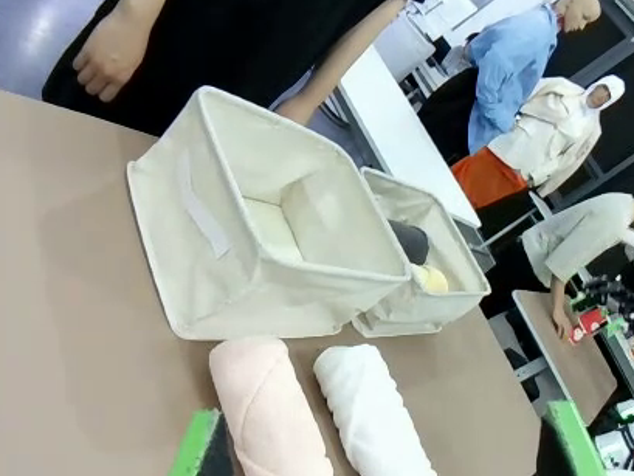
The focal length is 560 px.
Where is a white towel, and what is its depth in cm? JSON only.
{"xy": [380, 438], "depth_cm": 57.6}
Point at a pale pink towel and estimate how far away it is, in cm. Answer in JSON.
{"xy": [279, 448], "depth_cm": 45.2}
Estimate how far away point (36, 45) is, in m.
1.511
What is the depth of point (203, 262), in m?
0.501
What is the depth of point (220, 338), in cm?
54.6
